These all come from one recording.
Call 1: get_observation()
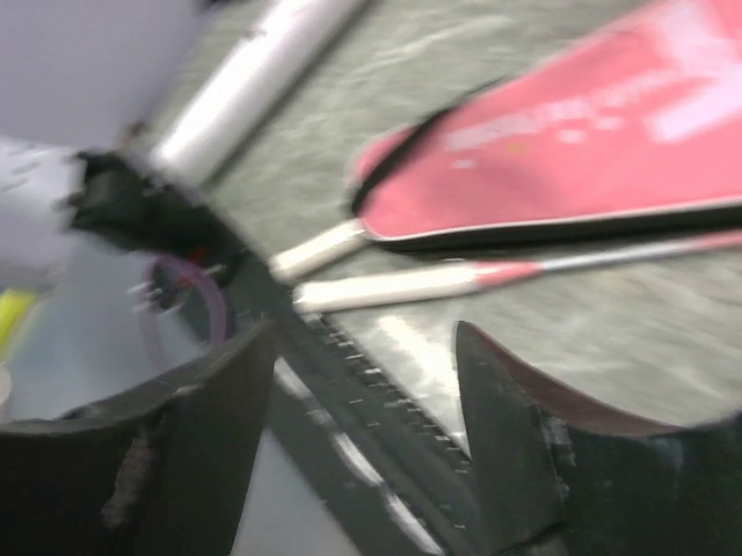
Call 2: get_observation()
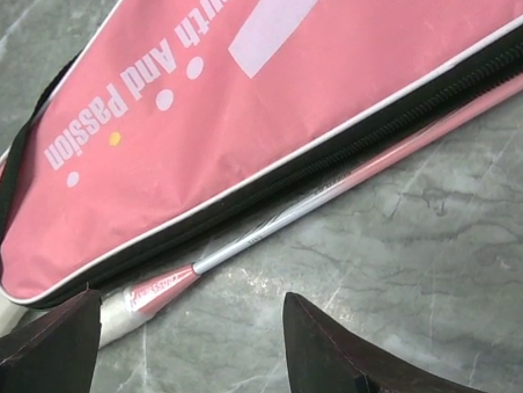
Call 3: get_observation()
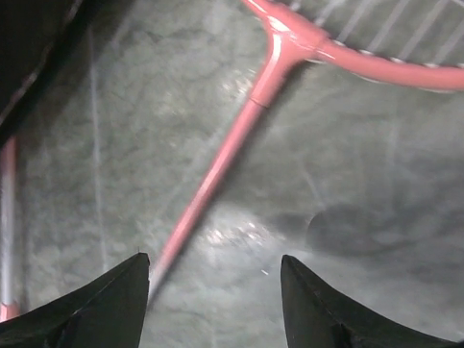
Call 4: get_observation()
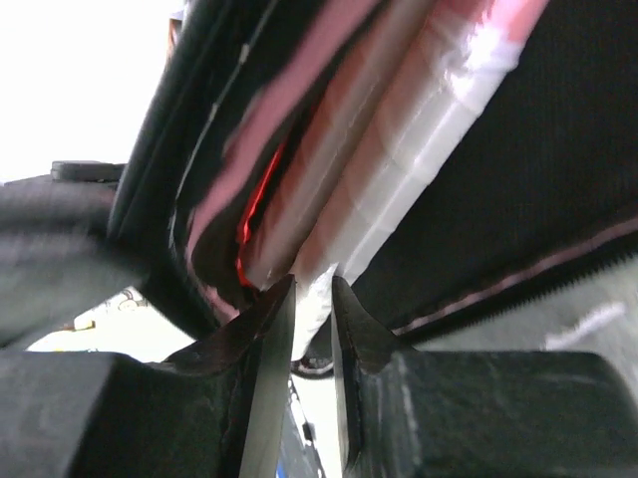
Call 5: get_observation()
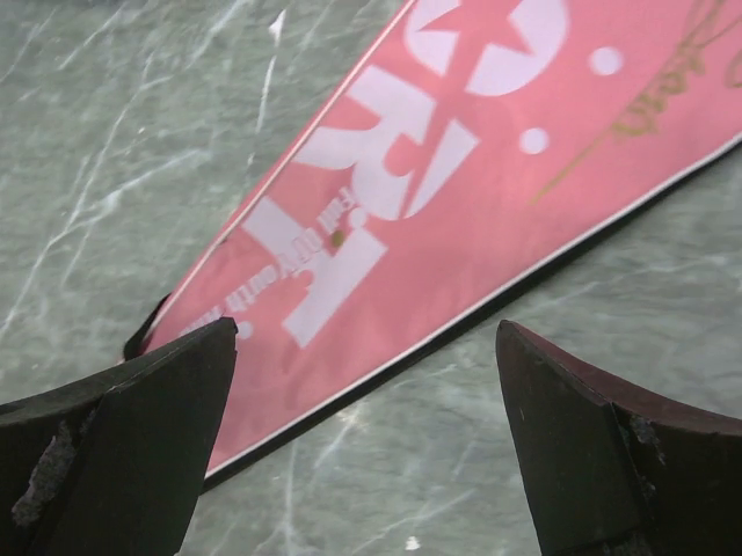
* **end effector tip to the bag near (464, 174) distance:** 16.1 cm
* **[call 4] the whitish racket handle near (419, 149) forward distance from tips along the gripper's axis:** 1.0 cm
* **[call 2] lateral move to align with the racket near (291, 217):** right: 4.6 cm
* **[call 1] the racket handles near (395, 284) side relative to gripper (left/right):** right
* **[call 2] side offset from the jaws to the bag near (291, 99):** right: 4.1 cm
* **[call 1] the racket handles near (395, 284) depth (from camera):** 36.5 cm
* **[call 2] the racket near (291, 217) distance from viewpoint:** 22.2 cm
